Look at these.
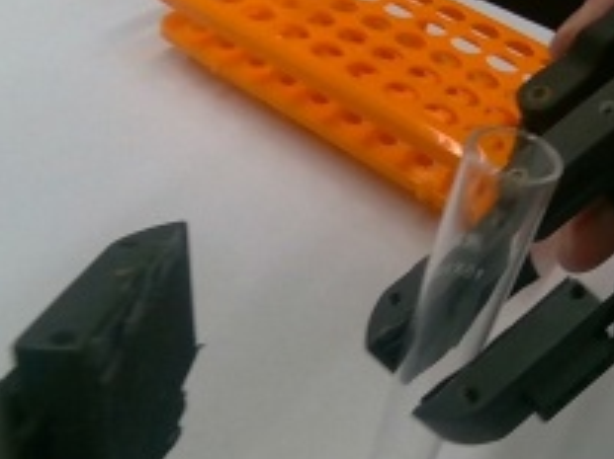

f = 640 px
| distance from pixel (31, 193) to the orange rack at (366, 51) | 17.4 centimeters |
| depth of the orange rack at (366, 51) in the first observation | 32.8 centimeters |
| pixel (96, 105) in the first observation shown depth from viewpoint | 34.5 centimeters |
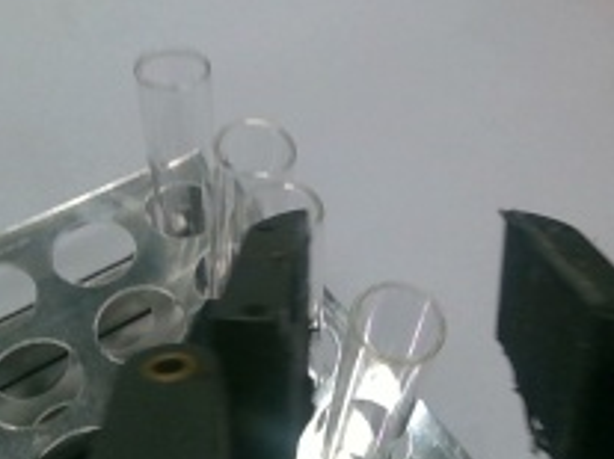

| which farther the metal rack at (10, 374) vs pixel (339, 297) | pixel (339, 297) |
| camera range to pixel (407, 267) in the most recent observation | 23.9 centimeters |
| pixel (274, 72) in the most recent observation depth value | 30.5 centimeters |
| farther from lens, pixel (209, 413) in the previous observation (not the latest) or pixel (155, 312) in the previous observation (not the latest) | pixel (209, 413) in the previous observation (not the latest) |
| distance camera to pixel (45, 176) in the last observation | 25.6 centimeters |
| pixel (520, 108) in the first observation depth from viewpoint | 14.2 centimeters |
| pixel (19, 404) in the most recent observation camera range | 12.5 centimeters |
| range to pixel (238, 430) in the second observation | 7.8 centimeters |
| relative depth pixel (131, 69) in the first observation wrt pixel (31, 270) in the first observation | 10.4 centimeters |
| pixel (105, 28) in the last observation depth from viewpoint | 31.7 centimeters |
